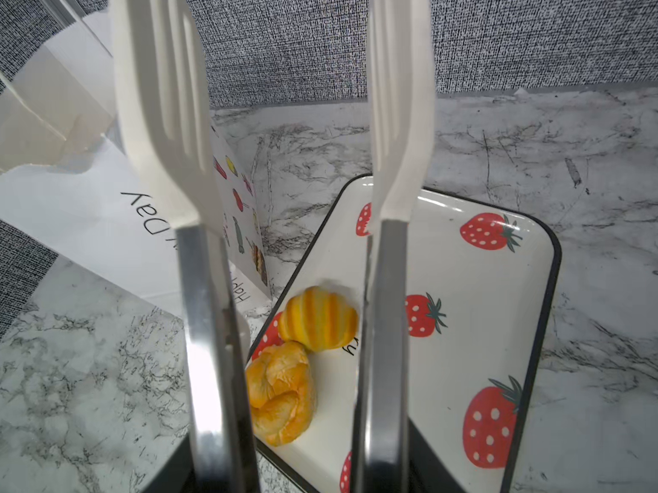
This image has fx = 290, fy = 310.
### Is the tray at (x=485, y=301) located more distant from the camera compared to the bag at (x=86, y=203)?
yes

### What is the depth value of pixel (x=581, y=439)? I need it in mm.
about 274 mm

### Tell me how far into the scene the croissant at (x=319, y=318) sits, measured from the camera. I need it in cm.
about 31.3 cm

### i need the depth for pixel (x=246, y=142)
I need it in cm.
about 55.1 cm

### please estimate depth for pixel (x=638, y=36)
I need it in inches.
about 16.6 in

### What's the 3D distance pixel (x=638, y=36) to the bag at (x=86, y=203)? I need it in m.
about 0.683 m

